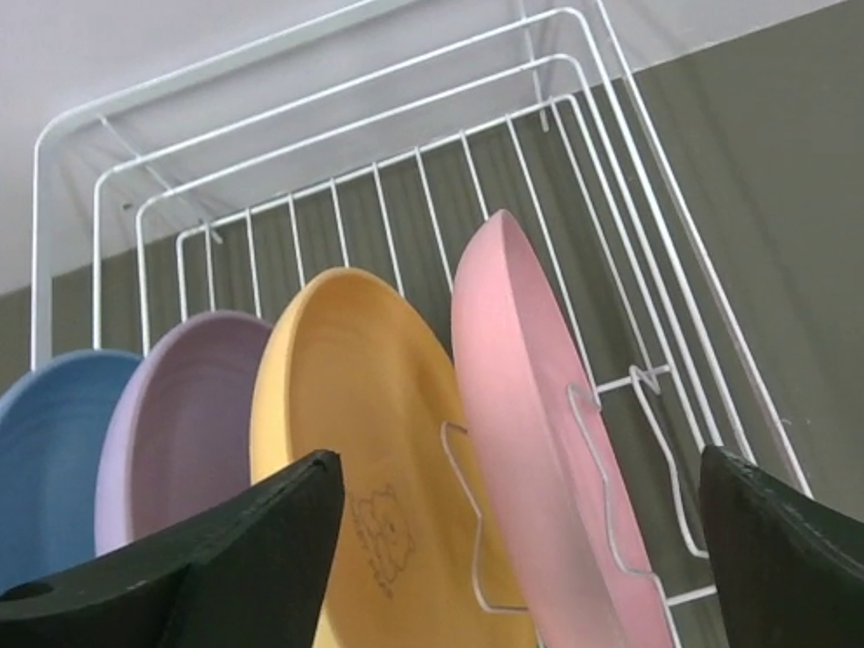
Determine whether the dish rack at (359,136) is within 60 centimetres of the end-effector fingertips.
=> yes
Determine whether the pink plate at (600,615) is within 10 centimetres of the end-effector fingertips.
=> yes
Determine whether the blue plate at (23,481) is within 30 centimetres of the end-effector fingertips.
=> yes
